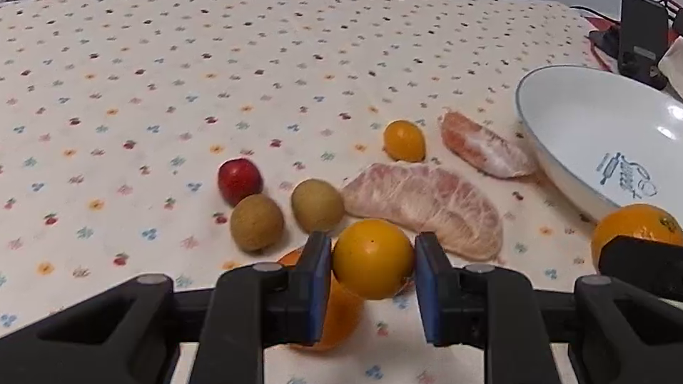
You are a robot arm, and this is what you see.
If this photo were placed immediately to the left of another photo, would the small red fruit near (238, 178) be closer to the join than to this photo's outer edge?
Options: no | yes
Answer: no
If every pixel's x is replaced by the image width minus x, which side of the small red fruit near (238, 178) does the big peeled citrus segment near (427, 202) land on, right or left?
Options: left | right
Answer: left
